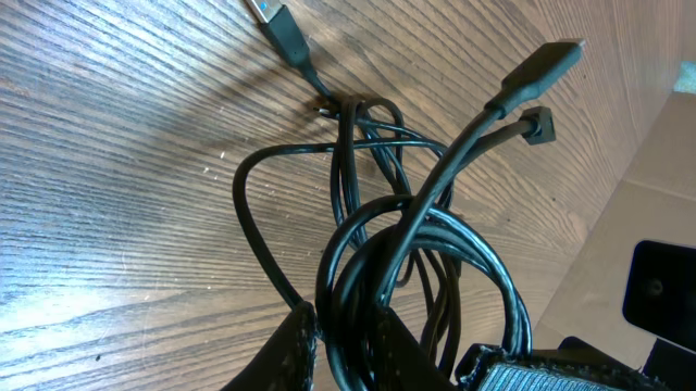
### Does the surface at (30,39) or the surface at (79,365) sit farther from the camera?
the surface at (79,365)

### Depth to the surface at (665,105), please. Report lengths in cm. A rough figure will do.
77 centimeters

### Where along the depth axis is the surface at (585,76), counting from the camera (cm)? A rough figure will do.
43 centimeters

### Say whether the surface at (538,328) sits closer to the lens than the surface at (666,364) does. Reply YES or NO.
NO

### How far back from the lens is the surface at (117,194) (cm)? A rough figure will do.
15 centimeters

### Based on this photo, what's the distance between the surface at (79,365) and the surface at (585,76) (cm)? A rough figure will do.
55 centimeters

